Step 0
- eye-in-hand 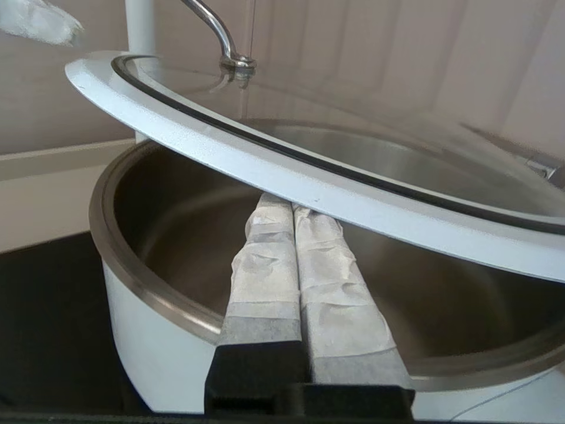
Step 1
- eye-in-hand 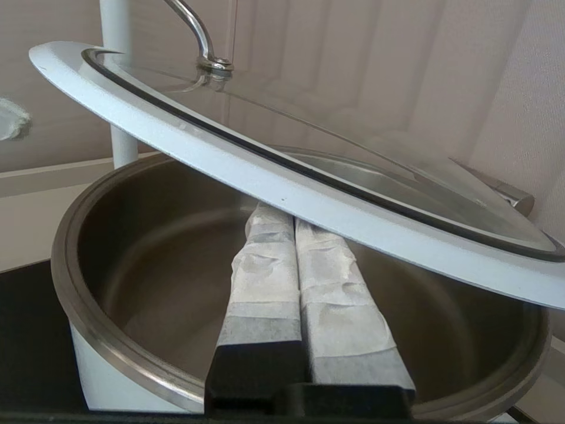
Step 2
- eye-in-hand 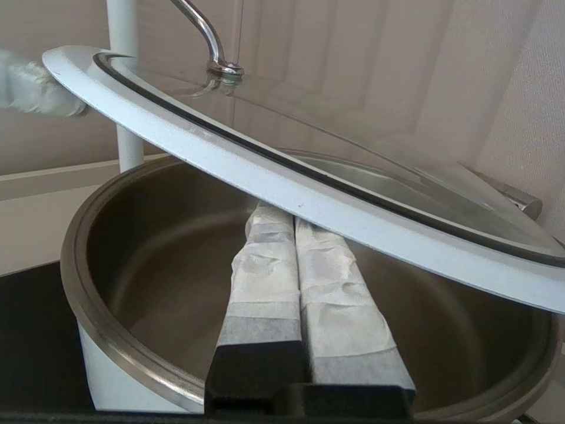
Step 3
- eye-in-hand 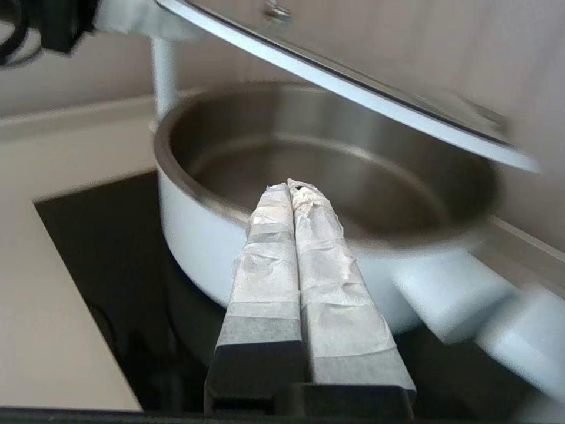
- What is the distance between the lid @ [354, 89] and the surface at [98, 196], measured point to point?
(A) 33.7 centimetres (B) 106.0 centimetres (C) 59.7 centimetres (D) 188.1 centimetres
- A
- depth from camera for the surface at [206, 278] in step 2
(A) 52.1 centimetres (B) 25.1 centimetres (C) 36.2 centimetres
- C
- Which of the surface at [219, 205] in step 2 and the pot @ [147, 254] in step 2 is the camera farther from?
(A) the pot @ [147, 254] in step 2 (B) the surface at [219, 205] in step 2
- B
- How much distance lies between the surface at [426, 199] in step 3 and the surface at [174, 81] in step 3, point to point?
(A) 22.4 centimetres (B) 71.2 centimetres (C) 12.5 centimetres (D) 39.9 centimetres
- D
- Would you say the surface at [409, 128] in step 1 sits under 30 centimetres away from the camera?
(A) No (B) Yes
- A
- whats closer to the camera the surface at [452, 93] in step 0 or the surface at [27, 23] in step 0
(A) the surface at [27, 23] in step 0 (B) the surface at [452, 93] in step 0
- A
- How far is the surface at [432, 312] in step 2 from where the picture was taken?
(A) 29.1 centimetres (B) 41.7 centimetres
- A
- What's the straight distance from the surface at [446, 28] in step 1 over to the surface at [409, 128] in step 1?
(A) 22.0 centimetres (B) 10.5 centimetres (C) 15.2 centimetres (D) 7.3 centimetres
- B
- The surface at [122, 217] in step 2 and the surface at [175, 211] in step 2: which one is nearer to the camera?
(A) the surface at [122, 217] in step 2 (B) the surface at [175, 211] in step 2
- A
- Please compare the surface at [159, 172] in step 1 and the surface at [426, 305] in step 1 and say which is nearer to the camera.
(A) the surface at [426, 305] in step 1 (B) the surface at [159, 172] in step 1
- A
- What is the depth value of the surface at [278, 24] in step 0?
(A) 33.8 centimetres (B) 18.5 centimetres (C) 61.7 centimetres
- C
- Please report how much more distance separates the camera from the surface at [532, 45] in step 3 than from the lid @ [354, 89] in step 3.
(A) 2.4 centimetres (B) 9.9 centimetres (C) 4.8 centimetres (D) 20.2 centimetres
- D
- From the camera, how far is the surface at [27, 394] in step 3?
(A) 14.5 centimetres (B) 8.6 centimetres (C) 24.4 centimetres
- C
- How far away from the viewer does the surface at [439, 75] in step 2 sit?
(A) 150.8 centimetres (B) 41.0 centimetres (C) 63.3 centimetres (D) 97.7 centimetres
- B
